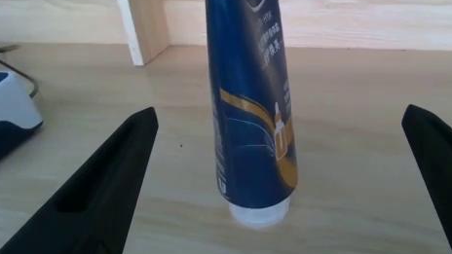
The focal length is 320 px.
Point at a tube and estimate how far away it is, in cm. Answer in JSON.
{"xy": [252, 99], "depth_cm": 15.3}
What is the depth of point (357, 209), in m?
0.224
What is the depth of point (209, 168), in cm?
26.4
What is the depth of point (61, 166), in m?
0.276
